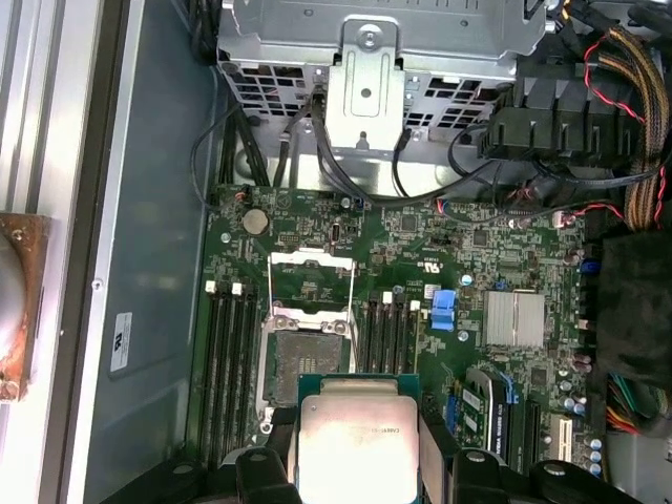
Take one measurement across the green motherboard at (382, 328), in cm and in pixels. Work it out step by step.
Physical size ~ 30.1 cm
Edges: (197, 325), (578, 333)
Size in the image = sqrt((578 - 197)**2 + (333 - 325)**2) = 381 px
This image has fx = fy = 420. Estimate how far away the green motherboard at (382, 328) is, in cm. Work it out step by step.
Depth = focal length * physical size / size in the image = 420 * 30.1 / 381 = 33.2 cm
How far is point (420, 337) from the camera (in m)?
0.33
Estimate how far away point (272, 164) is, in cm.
35.9
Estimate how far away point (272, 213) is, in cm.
33.8
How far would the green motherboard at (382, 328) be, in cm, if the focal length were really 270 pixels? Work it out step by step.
Depth = focal length * physical size / size in the image = 270 * 30.1 / 381 = 21.3 cm
